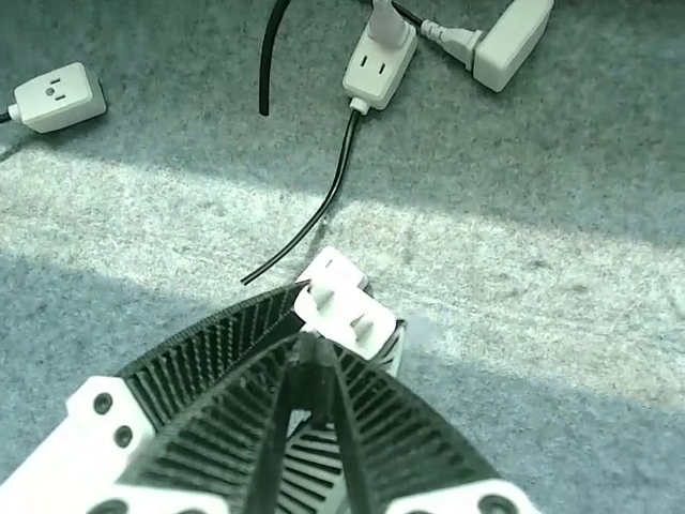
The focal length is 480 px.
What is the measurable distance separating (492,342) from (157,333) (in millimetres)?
197

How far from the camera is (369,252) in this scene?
0.922ft

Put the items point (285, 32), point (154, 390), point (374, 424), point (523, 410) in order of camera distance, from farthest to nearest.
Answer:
1. point (285, 32)
2. point (523, 410)
3. point (154, 390)
4. point (374, 424)

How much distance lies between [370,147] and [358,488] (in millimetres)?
225

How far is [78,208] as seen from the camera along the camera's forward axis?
0.303 m

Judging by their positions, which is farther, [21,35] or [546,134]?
[21,35]

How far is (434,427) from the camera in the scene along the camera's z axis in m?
0.093

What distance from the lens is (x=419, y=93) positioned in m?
0.284

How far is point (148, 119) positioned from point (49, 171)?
72 millimetres

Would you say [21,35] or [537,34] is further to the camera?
[21,35]

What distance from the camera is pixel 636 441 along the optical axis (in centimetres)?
25.8

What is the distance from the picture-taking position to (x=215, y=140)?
0.971ft

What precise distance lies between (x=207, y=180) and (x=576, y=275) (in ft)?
0.726

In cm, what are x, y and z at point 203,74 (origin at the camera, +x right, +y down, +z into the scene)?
(-9.4, -11.3, 30.0)

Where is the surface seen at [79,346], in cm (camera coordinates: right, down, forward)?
(-16.9, 5.5, 29.6)

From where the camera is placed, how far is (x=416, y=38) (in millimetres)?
286

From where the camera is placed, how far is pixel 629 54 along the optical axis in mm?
274

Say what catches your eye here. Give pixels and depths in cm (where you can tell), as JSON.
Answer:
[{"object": "free outlet socket", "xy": [59, 96], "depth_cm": 29.5}, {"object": "sunlit grey carpet", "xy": [557, 214], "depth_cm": 27.0}, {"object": "small white connector", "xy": [334, 283]}]
